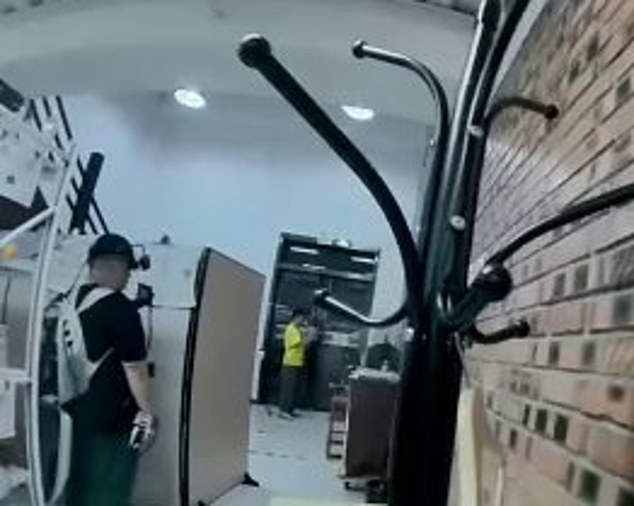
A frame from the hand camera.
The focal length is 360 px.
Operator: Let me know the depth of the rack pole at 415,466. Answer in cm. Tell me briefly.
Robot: In camera coordinates, the rack pole at 415,466 has a depth of 26.5 cm.
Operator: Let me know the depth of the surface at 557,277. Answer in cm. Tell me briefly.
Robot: In camera coordinates, the surface at 557,277 has a depth of 54.7 cm.
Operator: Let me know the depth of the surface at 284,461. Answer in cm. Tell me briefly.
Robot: In camera coordinates, the surface at 284,461 has a depth of 400.4 cm.
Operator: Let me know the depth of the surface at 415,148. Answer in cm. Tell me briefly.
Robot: In camera coordinates, the surface at 415,148 has a depth of 519.4 cm.
